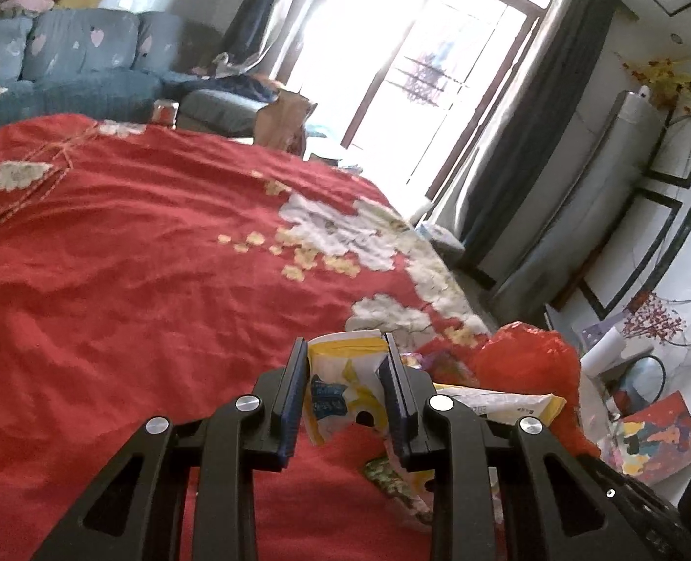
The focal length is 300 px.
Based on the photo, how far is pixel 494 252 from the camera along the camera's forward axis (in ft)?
6.42

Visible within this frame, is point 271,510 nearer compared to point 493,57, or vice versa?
point 271,510

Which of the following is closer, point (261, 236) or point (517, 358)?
point (517, 358)

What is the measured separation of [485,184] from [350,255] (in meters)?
1.68

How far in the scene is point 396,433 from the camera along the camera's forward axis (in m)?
0.08

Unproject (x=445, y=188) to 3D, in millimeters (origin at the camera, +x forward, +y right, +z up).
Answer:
(2064, 742, 675)

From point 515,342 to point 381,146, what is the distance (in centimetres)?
237.5

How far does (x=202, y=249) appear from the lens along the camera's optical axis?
24.6cm

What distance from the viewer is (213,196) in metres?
0.33

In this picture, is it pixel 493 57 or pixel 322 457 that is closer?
pixel 322 457

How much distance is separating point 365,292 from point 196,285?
0.17 metres

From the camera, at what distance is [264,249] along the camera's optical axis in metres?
0.29

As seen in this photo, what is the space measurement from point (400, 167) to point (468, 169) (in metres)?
0.64

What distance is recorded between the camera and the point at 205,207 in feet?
0.99

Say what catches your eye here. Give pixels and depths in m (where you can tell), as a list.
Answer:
- red flowered bedspread (144, 283): 0.192 m
- bag (527, 361)
- yellow-and-white snack wrapper (340, 390): 0.112 m

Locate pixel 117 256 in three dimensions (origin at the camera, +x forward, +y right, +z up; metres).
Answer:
(0.194, -0.187, 0.019)

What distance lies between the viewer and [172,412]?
14.0cm

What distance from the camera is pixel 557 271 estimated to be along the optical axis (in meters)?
1.51
